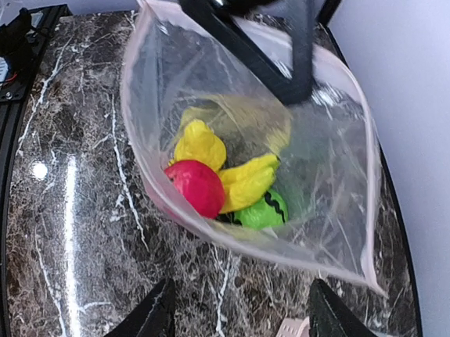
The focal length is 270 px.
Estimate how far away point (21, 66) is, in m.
0.393
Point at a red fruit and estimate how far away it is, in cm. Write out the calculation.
Position in the image: (192, 177)
Opposite edges: (179, 162), (221, 208)
Span in the image = sqrt((221 - 179)**2 + (208 - 162)**2) = 62 px
True span ~ 7.0 cm
Depth = focal length * true span / span in the image = 270 * 7.0 / 62 = 30.5 cm
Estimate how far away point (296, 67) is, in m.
0.121
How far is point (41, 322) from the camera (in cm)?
26.1
